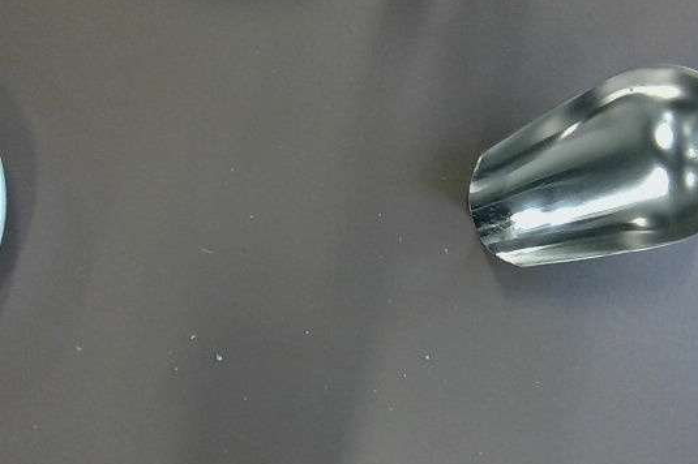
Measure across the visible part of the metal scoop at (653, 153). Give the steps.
Physical span ≈ 9.5 cm
Edge pixels: (639, 69), (668, 244)
Apparent span = √((668 - 639)² + (244 - 69)²) = 177 px
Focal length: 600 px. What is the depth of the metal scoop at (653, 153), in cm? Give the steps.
Depth = focal length × physical span / apparent span = 600 × 9.5 / 177 = 32.2 cm
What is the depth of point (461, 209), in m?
0.351
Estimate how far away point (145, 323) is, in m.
0.342
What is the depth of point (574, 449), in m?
0.339
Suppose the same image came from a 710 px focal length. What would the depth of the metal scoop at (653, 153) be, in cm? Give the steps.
Depth = focal length × physical span / apparent span = 710 × 9.5 / 177 = 38.1 cm
